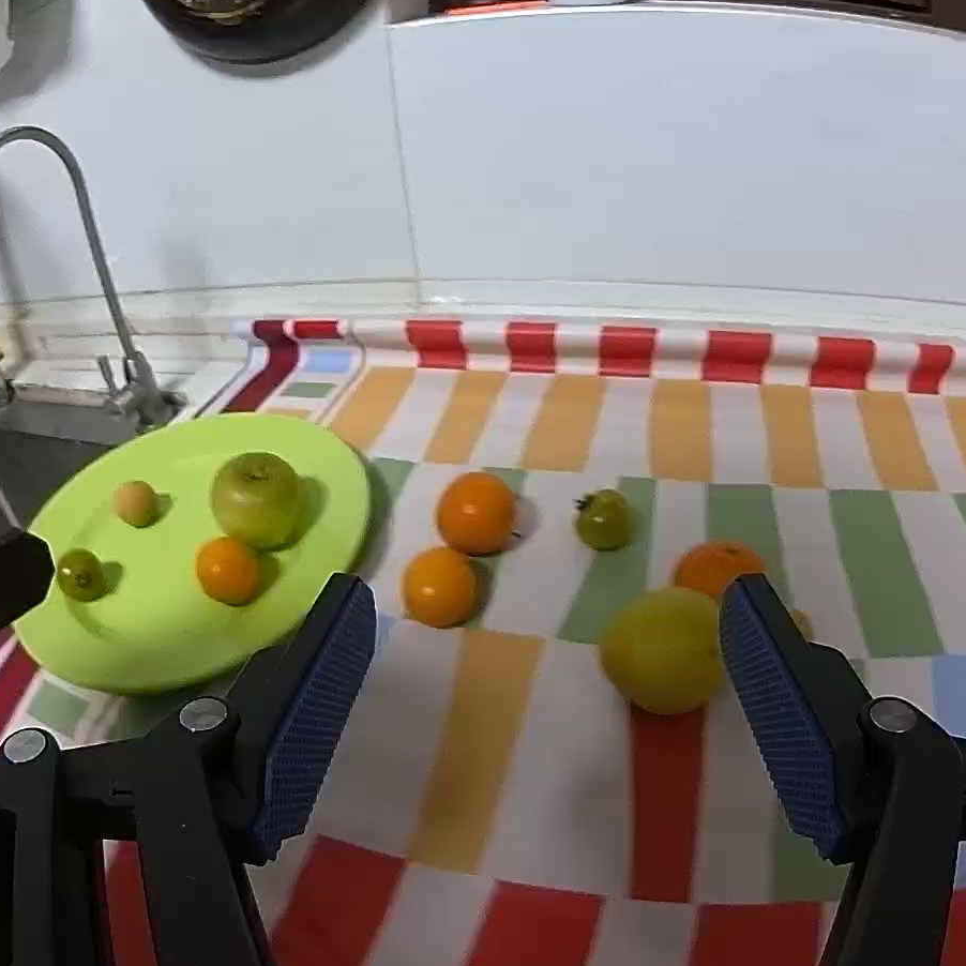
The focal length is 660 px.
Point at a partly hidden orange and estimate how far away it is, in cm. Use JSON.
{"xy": [439, 584], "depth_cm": 27.1}
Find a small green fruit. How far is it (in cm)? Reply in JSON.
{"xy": [605, 516], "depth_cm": 30.7}
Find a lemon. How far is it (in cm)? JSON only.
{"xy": [659, 651], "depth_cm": 21.7}
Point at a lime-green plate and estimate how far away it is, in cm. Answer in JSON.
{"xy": [148, 637], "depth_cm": 26.0}
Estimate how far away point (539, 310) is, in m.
0.456
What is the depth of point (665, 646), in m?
0.217
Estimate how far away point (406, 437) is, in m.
0.409
